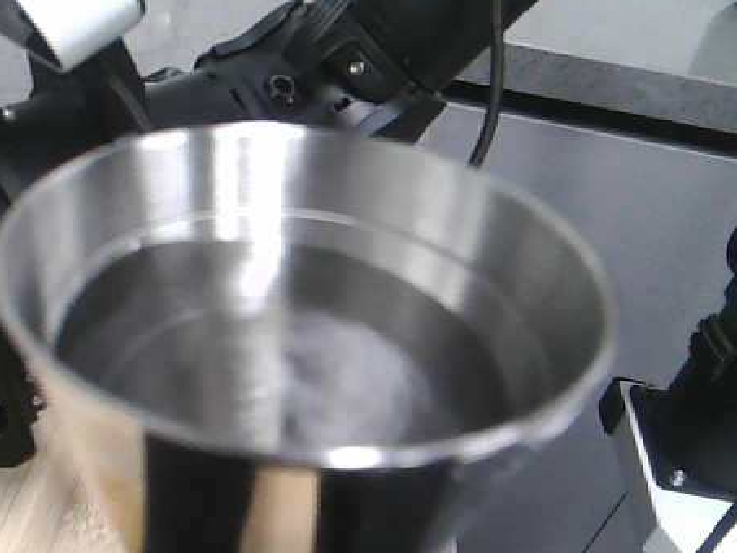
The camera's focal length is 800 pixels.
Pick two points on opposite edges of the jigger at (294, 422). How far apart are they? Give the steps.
Actual span ≈ 4.9 cm
Edges: (101, 499), (609, 298)
Apparent span = √((609 − 101)² + (499 − 298)²) = 546 px
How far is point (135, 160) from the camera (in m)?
0.087
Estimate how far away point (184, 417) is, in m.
0.102
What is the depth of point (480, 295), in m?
0.097
